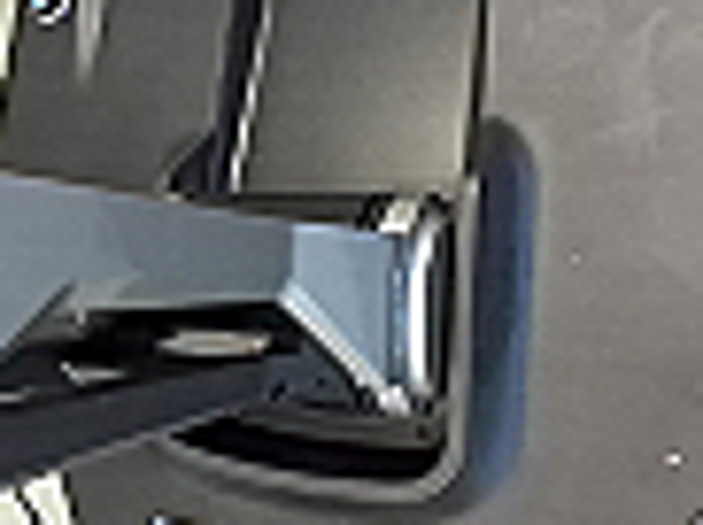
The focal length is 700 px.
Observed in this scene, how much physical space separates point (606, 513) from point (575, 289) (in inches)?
4.58

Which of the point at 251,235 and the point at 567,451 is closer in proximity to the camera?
the point at 251,235

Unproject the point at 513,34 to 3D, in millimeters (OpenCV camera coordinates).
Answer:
(97, -137, 417)

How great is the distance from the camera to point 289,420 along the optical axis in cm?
47.9

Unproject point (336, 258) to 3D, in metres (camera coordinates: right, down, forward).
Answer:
(-0.007, -0.002, 0.299)

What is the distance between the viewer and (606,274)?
377mm

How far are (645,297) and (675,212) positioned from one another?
49 millimetres

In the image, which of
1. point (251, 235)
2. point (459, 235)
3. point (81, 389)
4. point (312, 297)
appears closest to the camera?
point (81, 389)

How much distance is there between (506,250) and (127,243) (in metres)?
0.254

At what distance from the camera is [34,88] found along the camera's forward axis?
1.888ft

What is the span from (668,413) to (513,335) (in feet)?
0.280

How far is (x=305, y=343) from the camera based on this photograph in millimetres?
305

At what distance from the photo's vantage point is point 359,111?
0.489 meters

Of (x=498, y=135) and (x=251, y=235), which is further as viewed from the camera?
(x=498, y=135)

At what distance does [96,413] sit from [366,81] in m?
0.355

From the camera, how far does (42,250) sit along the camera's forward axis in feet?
0.520

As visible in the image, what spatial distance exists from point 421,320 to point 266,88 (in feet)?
0.881

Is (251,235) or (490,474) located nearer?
(251,235)

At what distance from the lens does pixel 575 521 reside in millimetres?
364

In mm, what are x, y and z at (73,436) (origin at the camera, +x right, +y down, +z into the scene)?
(-74, 46, 185)

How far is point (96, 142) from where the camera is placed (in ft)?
1.784

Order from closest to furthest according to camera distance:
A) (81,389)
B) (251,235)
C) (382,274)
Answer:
1. (81,389)
2. (251,235)
3. (382,274)

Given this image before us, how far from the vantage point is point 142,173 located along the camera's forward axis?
0.520 metres
